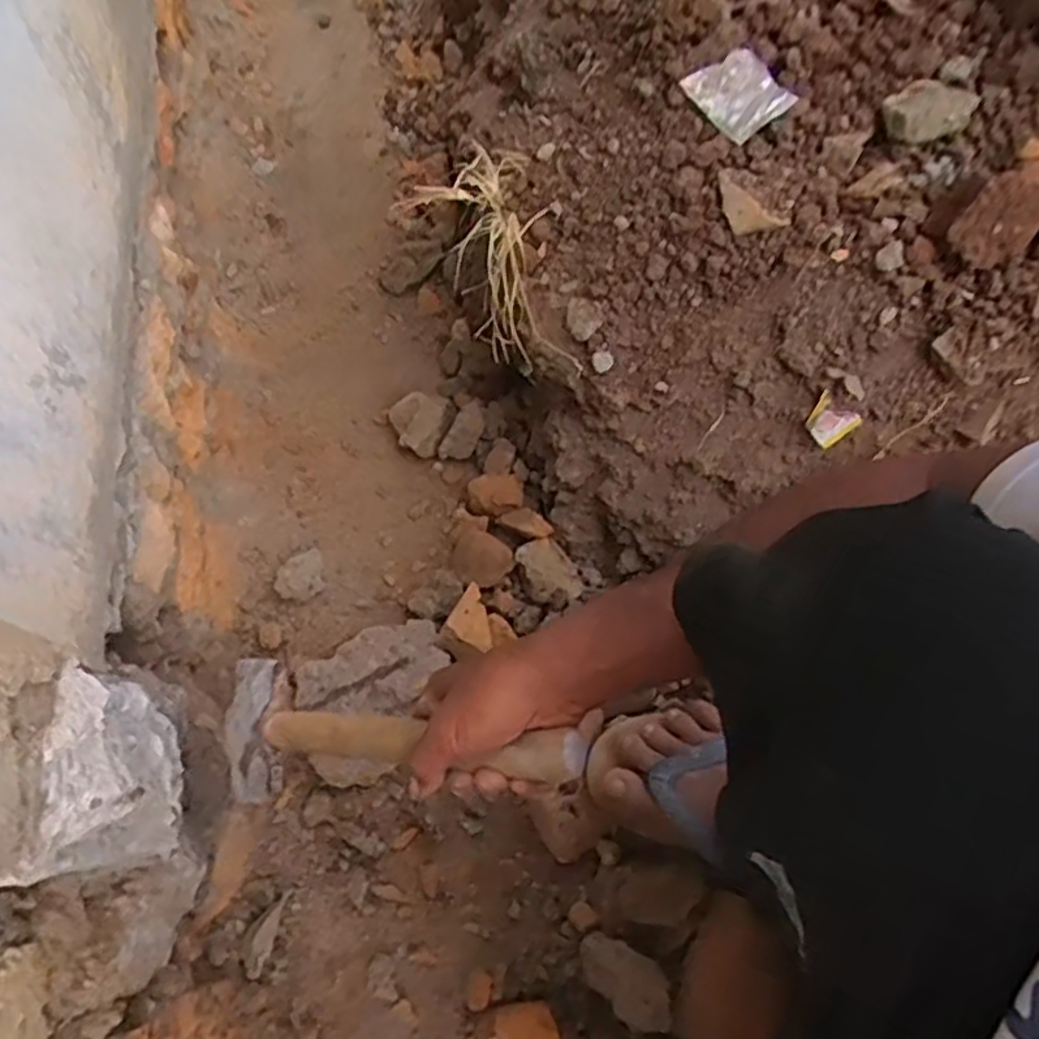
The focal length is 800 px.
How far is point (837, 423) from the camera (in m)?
0.601
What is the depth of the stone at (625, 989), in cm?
59.0
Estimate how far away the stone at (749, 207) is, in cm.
59.7
